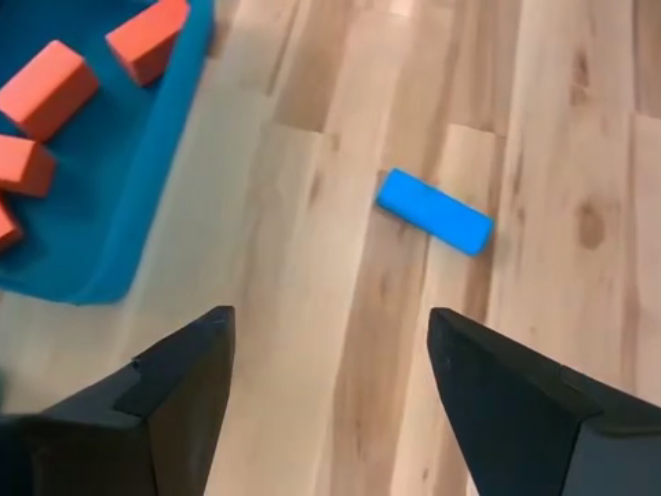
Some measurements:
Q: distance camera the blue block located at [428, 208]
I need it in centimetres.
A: ~29 cm
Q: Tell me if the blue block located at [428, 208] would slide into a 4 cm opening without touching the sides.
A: yes
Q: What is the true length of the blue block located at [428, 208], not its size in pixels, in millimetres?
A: ~76 mm
